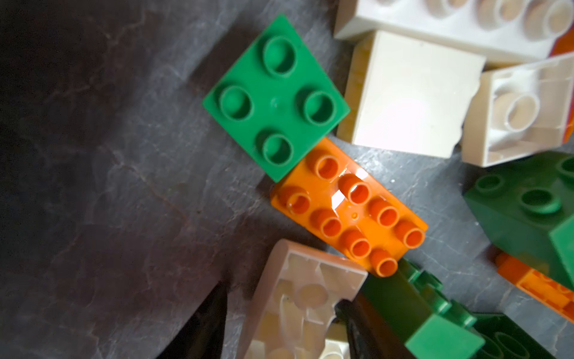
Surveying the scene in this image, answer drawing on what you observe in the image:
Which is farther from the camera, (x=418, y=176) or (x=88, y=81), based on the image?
(x=418, y=176)

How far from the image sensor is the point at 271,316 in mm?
78

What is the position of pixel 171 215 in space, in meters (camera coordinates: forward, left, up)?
(0.085, 0.048, -0.015)

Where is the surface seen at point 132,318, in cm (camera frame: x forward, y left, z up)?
(9.8, 7.4, -6.5)

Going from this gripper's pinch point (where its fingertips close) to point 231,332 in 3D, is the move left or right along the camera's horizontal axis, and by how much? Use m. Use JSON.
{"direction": "left", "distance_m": 0.029}

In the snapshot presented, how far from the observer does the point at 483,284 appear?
115 mm

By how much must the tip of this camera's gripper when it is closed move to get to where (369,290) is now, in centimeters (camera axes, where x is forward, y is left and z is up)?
(0.0, -4.0, 0.1)

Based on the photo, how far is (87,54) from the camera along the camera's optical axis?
66 mm

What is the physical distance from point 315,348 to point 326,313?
17 mm

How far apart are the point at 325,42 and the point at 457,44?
0.131 feet

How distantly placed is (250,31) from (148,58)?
0.04 meters

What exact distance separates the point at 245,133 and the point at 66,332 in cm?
13.0

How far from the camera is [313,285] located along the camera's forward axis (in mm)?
76

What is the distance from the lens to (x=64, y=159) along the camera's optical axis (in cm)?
7.5

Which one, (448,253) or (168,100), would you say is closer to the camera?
(168,100)

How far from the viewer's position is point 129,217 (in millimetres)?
84

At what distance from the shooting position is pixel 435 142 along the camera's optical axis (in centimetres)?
7.1

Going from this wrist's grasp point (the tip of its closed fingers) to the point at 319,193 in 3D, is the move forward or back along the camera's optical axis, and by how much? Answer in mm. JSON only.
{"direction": "back", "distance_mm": 17}

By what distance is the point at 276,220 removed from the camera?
0.298 ft

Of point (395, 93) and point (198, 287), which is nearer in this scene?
point (395, 93)

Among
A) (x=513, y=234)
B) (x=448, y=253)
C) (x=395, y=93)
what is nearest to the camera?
(x=395, y=93)

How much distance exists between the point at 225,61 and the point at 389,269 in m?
0.10

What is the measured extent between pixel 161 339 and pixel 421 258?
5.54 inches

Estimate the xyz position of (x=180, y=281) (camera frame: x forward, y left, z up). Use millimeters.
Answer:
(95, 49, -46)

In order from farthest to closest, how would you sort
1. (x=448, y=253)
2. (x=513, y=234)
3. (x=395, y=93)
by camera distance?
1. (x=448, y=253)
2. (x=513, y=234)
3. (x=395, y=93)

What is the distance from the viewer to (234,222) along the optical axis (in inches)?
3.50

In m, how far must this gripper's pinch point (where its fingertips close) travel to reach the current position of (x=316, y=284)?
0.03
